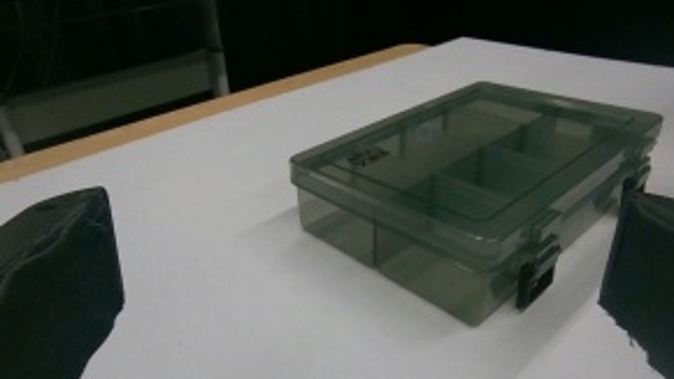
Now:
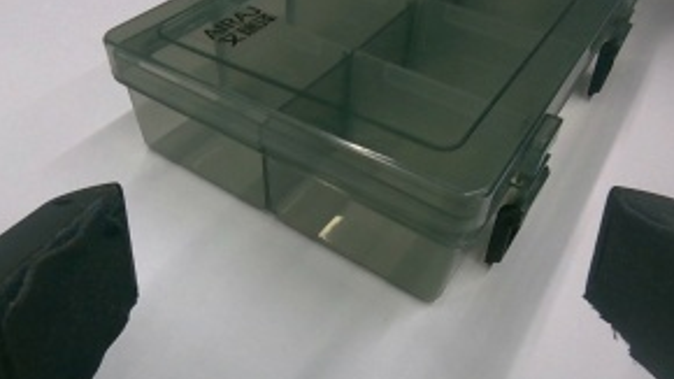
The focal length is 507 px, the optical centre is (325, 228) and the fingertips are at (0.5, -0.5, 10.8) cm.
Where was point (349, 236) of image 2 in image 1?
[428, 284]
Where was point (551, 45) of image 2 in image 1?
[565, 172]
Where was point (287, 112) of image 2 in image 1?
[392, 201]
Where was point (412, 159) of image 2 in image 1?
[460, 224]
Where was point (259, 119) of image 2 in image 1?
[375, 204]
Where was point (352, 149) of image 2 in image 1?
[426, 219]
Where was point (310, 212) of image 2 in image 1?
[405, 268]
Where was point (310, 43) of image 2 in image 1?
[410, 167]
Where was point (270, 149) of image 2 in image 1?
[378, 221]
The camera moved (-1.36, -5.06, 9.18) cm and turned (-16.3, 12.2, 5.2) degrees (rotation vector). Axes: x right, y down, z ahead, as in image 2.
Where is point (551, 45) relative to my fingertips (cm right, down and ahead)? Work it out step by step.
In image 1: (565, 172)
Lens distortion: small
Corrected for the turn = (565, 172) rotated by (16.3, -12.2, -5.2) degrees = (444, 9)
Shift in x = 444 - 551 = -107 px
Pixels from centre = 444 - 325 = 119 px
Depth = (focal length * move right - pixels from centre * move ahead) / shift = (507 * (-1.36) - 119 * 9.18) / (-107) = (-689.52 - 1092.42) / (-107) = -1781.94 / (-107) = 16.7 cm
Right of the camera = (x - centre x) * depth / focal length = (551 - 325) * 16.7 / 507 = 7.4 cm
Down from the camera = (y - centre y) * depth / focal length = (45 - 228) * 16.7 / 507 = -6.0 cm
Offset = (right, down, depth) - fingertips = (7.4, -6.0, 16.7) - (0.5, -0.5, 10.8) = (6.9, -5.5, 5.9) cm
Between the fingers? no
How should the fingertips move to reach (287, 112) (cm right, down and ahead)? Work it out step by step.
In image 1: (392, 201)
Lens distortion: small
Corrected for the turn = (392, 201) rotated by (16.3, -12.2, -5.2) degrees = (274, 49)
Shift in y = 49 - 112 = -63 px
Pixels from centre = 49 - 228 = -179 px
Depth = (focal length * move down - pixels from centre * move ahead) / shift = (507 * (-5.06) - (-179) * 9.18) / (-63) = (-2565.42 - (-1643.22)) / (-63) = -922.2 / (-63) = 14.6 cm
Right of the camera = (x - centre x) * depth / focal length = (287 - 325) * 14.6 / 507 = -1.1 cm
Down from the camera = (y - centre y) * depth / focal length = (112 - 228) * 14.6 / 507 = -3.3 cm
Offset = (right, down, depth) - fingertips = (-1.1, -3.3, 14.6) - (0.5, -0.5, 10.8) = (-1.6, -2.8, 3.8) cm
Between the fingers? no
